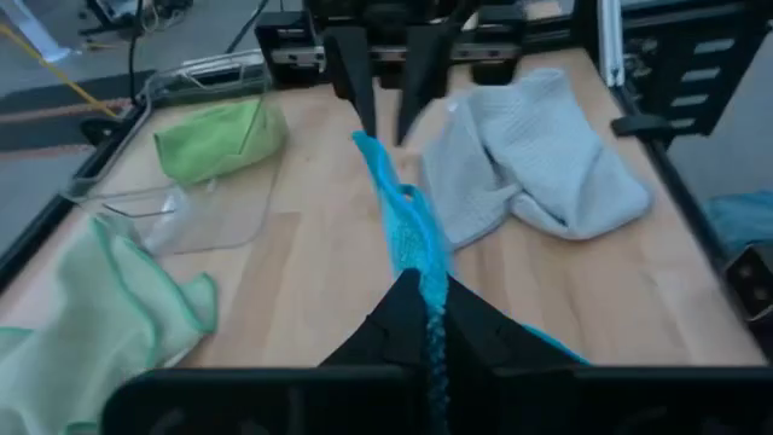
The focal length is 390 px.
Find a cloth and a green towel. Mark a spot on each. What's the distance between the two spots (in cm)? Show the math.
Cloth: at (519, 158), depth: about 38.7 cm
Green towel: at (230, 134), depth: about 49.2 cm
Difference across the image: about 33.4 cm
Depth difference = 49.2 - 38.7 = 10.5 cm
Straight-line distance = sqrt(difference across the image^2 + depth difference^2) = sqrt(33.4^2 + 10.5^2) = 35.0 cm
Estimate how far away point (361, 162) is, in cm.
47.5
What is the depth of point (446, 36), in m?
0.24
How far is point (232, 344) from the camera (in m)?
0.34
